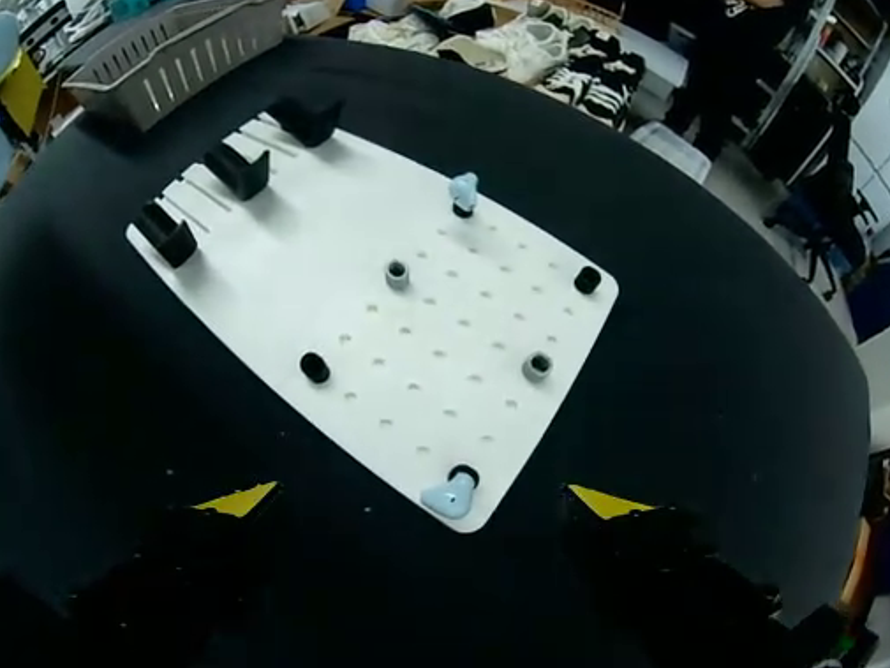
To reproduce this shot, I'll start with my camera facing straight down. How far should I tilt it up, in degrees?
24
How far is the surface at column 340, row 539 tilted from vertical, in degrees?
90
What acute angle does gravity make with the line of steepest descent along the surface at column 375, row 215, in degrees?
90
